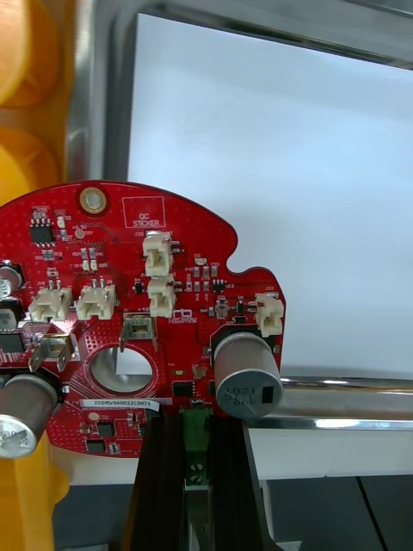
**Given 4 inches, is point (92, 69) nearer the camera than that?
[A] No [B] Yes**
A

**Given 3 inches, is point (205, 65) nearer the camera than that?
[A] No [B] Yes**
A

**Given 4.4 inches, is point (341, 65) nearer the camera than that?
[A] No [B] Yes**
A

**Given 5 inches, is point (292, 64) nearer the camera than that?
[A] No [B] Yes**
A

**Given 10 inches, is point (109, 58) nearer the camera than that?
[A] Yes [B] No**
A

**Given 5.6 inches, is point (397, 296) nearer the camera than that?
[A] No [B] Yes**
A

